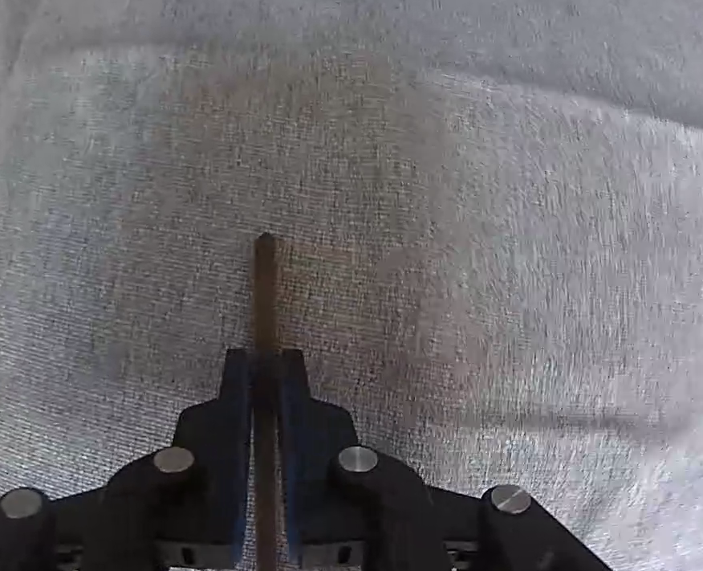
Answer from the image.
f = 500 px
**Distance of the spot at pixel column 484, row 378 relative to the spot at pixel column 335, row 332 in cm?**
My estimate is 4.5 cm.

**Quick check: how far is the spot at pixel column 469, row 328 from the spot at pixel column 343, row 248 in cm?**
That's roughly 4.2 cm.

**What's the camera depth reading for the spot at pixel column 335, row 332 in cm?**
I'd estimate 13.2 cm.

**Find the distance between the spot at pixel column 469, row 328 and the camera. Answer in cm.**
Maybe 13.8 cm.

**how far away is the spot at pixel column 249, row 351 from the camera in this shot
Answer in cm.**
It's roughly 12.8 cm from the lens.

